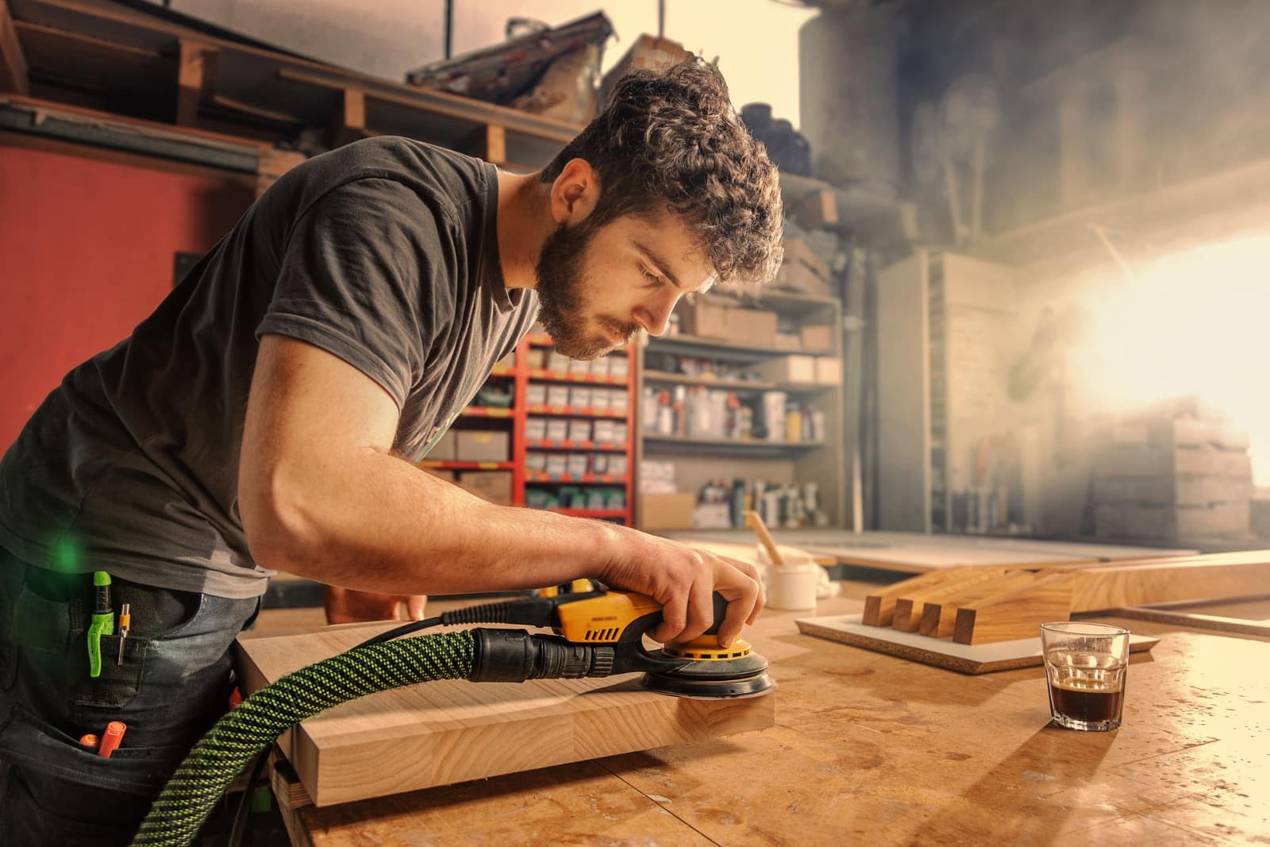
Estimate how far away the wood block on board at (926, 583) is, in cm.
121.4
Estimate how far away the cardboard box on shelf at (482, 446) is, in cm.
364.8
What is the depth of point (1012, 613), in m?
1.103
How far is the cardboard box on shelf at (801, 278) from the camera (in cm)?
476.2
